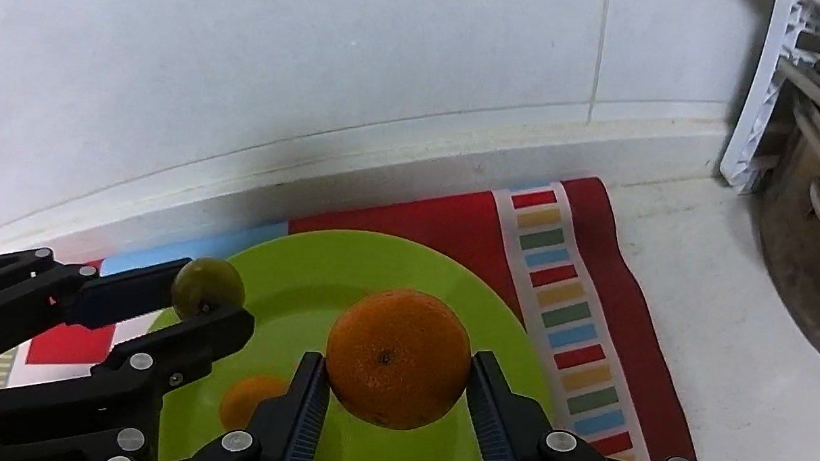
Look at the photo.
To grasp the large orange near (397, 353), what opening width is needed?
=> about 0.039 m
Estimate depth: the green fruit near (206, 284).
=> about 0.137 m
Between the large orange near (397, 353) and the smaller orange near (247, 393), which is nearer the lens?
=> the large orange
